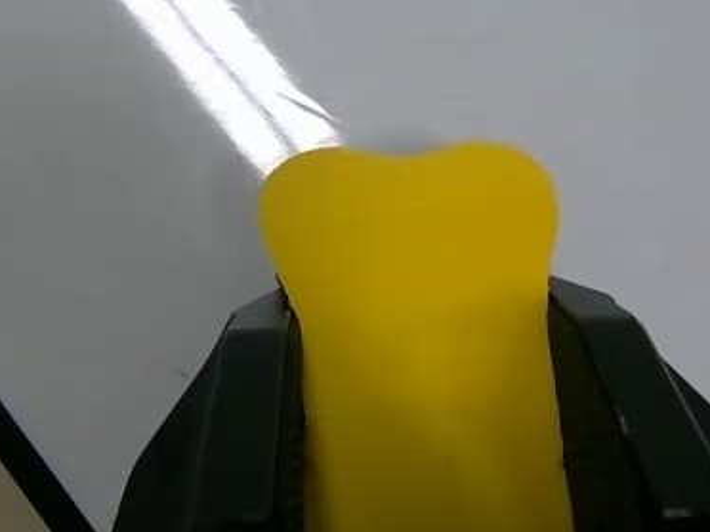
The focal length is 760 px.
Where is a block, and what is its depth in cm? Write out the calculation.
Location: (411, 359)
Edge pixels: (310, 433), (558, 415)
Size in the image = √((558 − 310)² + (433 − 415)²) = 249 px
Physical size ≈ 2.7 cm
Depth = focal length × physical size / size in the image = 760 × 2.7 / 249 = 8.2 cm
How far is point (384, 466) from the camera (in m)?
0.078
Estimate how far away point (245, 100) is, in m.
0.115
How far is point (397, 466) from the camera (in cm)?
7.8
